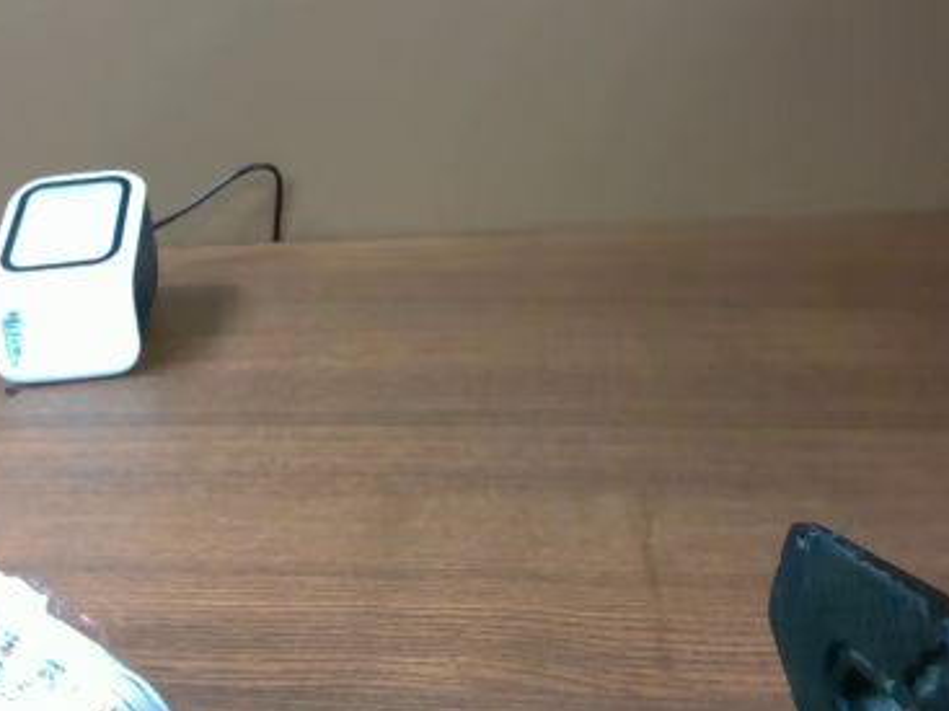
Operator: how far forward along the gripper's pointing direction is the white barcode scanner at (x=71, y=280) relative to the finger tips
Robot: Something like 35.1 cm.
Operator: Camera view: the white barcode scanner at (x=71, y=280) left or right of the gripper?
Robot: Left, as far as I can tell.
